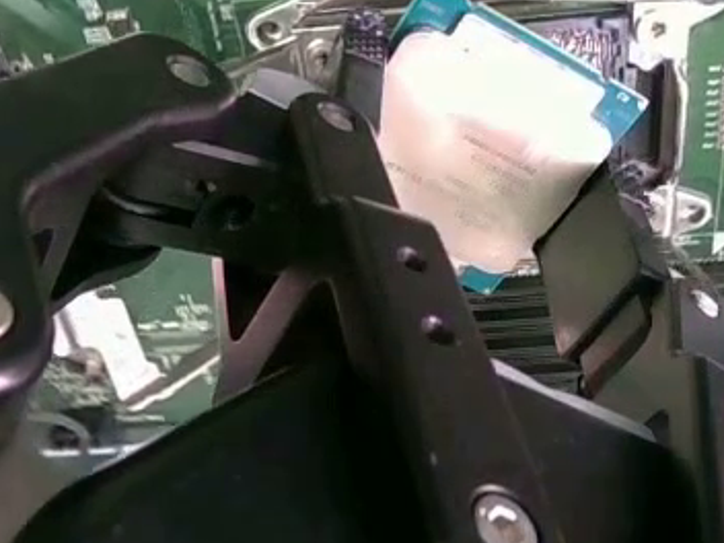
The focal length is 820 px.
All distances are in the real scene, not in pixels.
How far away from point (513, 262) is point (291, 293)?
74 mm

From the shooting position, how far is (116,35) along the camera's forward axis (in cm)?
17.7

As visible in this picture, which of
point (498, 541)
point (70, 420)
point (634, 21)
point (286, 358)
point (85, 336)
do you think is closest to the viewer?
point (498, 541)

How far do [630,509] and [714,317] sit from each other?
4.6 centimetres

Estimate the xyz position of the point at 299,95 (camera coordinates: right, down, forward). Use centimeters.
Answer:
(-0.9, -2.4, 11.2)

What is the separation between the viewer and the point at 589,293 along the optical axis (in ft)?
0.441

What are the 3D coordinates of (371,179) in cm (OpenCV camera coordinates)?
(0.1, -1.1, 10.1)

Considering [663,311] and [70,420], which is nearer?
[663,311]

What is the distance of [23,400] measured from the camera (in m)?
0.066

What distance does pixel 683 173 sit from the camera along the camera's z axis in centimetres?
18.8

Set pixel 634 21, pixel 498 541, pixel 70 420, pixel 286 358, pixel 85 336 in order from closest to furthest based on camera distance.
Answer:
pixel 498 541
pixel 286 358
pixel 634 21
pixel 85 336
pixel 70 420

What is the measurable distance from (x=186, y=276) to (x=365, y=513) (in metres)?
0.158

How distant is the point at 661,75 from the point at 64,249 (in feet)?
0.438

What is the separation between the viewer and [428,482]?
64 mm

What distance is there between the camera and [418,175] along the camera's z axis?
146 millimetres

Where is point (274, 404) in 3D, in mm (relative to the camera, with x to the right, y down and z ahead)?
(-8, 11, 74)

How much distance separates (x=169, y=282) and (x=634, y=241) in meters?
0.132

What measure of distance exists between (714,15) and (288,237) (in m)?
0.112

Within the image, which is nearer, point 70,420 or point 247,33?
point 247,33

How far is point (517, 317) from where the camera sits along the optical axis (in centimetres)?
21.6

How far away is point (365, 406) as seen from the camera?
7.5 cm

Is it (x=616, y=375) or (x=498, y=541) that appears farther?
(x=616, y=375)

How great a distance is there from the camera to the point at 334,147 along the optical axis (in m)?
0.104
